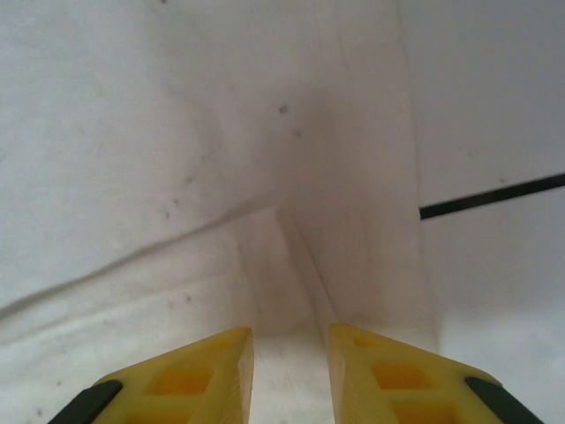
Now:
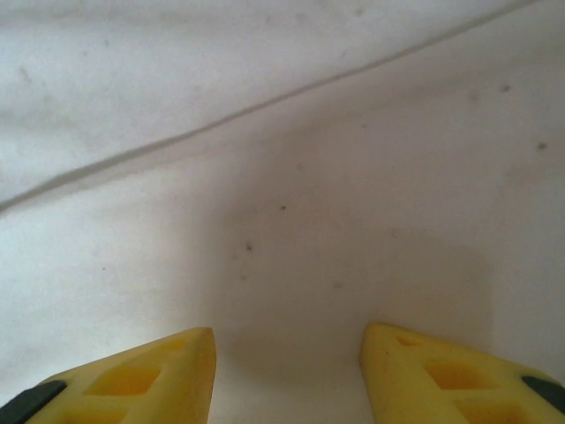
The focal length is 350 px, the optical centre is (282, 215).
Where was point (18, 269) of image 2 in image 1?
out of view
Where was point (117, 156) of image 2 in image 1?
[15, 309]
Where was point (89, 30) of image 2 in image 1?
out of view
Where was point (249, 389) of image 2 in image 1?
out of view
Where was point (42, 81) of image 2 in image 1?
out of view
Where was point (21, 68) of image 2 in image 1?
out of view
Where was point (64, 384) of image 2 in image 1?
on the gripper
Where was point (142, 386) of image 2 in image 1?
on the gripper
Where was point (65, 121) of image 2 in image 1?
out of view
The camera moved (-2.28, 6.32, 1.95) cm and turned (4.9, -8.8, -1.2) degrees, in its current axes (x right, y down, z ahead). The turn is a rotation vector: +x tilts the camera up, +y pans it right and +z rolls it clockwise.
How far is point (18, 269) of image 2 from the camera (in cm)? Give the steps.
Same point in image 1: out of view, so can't triangulate
Estimated depth ≈ 12.7 cm
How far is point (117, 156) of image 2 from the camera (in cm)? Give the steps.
Same point in image 1: (15, 309)
Lens distortion: small
Corrected for the turn = (15, 309) rotated by (-4.9, 8.8, 1.2) degrees = (84, 326)
Shift in y = 326 - 156 = 170 px
Pixels from centre = 326 - 215 = 111 px
Depth = (focal length · move down - pixels from centre · move ahead) / shift = (350 · 6.32 - 111 · 1.95) / 170 = (2212 - 216.45) / 170 = 1995.55 / 170 = 11.7 cm
